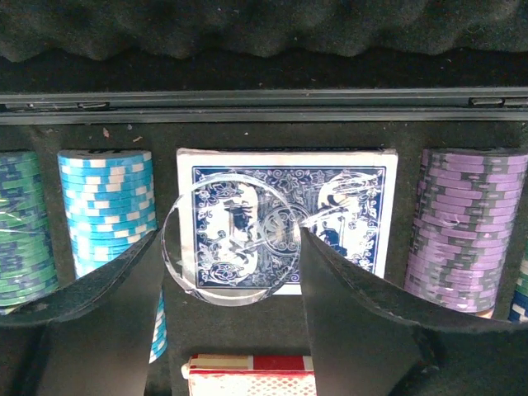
how far is the blue disc at (140, 167) off the gripper centerline, left or right, in inches?
1.4 to the left
the depth at the blue disc at (140, 167), in inches?
5.7
